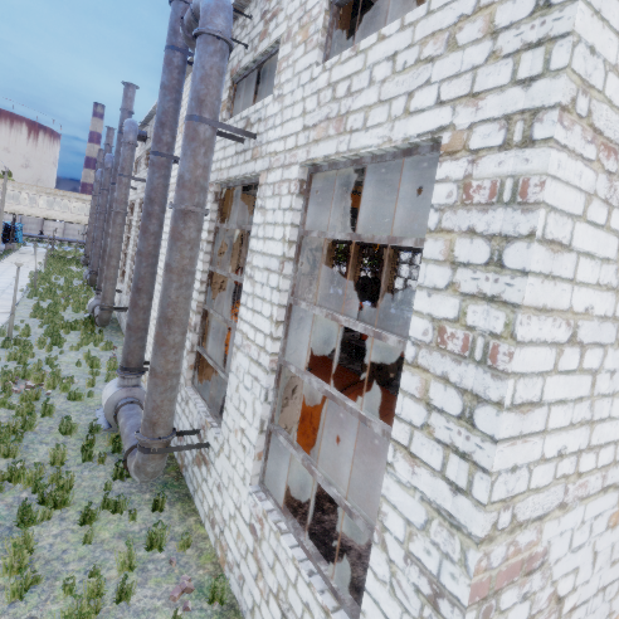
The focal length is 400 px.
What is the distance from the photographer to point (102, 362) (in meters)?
16.8

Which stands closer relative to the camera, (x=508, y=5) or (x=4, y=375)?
(x=508, y=5)

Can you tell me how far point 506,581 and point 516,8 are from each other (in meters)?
4.74

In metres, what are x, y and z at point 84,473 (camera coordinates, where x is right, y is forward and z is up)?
(-4.89, 9.68, -3.55)

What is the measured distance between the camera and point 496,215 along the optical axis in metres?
3.07

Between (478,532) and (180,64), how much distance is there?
12.0 m

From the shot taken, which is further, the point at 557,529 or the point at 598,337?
the point at 557,529

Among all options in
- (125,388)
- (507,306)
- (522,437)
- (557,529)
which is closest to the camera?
(507,306)

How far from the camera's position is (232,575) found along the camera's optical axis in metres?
7.13

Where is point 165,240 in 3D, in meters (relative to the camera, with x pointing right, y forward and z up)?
(-5.02, 14.49, 2.49)

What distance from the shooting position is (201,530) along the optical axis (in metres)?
8.38

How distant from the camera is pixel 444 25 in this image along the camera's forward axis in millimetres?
3622

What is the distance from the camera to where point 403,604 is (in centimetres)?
378

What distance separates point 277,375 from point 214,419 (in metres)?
3.08

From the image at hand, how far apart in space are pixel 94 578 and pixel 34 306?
68.9ft

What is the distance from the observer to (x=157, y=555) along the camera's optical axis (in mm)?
7652

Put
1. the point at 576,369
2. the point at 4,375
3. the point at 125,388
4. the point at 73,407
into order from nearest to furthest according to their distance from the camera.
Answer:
1. the point at 576,369
2. the point at 125,388
3. the point at 73,407
4. the point at 4,375

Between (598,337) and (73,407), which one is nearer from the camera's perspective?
(598,337)

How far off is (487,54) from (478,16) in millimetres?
429

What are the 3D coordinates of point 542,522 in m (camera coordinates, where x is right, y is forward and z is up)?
(2.08, 3.59, -1.87)

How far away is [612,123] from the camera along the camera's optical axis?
119 inches

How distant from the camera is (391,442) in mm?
3999

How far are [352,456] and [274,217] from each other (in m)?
5.33
